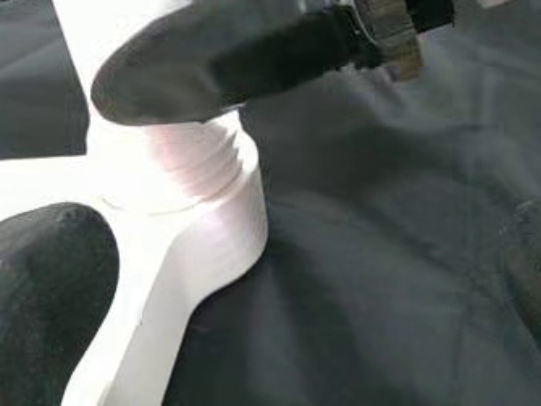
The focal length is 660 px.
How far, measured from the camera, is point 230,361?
217mm

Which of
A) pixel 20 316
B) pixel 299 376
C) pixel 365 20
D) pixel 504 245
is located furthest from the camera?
pixel 299 376

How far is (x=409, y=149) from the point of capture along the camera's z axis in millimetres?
283

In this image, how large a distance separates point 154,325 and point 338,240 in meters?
0.085

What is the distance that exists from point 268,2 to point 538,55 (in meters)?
0.214

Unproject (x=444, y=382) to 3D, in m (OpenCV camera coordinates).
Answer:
(0.051, 0.053, 0.196)

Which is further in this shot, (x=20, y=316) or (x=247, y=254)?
(x=247, y=254)

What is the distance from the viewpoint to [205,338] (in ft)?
0.739

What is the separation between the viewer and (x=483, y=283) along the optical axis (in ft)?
0.727

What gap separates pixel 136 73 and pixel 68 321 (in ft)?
0.326

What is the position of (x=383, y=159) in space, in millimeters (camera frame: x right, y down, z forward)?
(48, -18, 282)

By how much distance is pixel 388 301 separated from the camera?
0.736ft

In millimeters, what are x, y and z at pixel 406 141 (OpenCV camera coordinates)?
(59, -26, 287)

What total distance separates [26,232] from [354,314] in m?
0.155

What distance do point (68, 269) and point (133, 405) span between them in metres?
0.105

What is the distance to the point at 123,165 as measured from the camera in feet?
0.693

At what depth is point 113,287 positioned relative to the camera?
3.99 inches

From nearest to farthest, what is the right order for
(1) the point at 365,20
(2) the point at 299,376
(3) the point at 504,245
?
(3) the point at 504,245, (1) the point at 365,20, (2) the point at 299,376

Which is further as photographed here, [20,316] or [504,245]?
[504,245]

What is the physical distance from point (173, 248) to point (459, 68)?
185 millimetres

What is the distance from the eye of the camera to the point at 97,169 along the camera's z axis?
0.222 metres

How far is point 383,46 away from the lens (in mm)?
154

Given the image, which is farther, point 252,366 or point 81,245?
point 252,366
